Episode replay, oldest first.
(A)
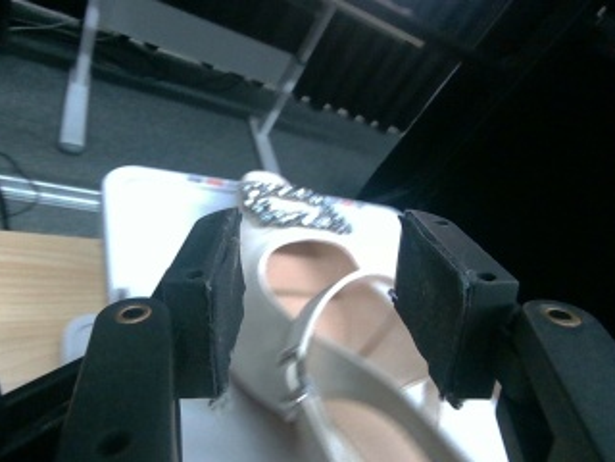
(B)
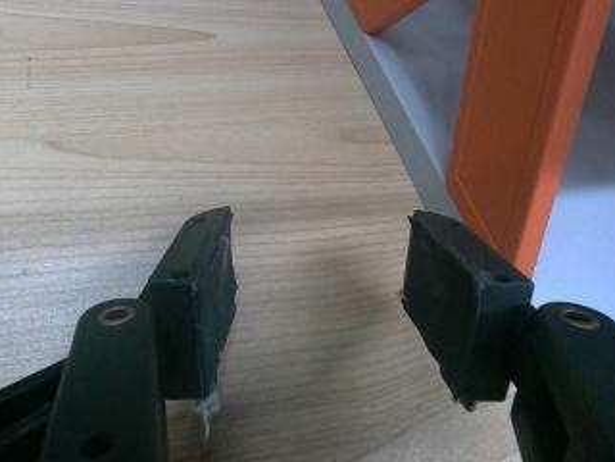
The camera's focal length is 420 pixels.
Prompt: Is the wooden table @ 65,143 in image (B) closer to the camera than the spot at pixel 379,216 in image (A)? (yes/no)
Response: yes

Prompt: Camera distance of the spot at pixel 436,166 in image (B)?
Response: ~0.13 m

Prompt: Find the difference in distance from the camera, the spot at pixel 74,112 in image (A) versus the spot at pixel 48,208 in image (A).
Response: ~0.26 m

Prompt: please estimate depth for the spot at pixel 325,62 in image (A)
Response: ~2.17 m

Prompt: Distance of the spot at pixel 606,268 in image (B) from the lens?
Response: ~0.14 m

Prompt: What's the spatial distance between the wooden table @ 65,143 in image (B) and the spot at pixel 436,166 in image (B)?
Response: ~0.11 m

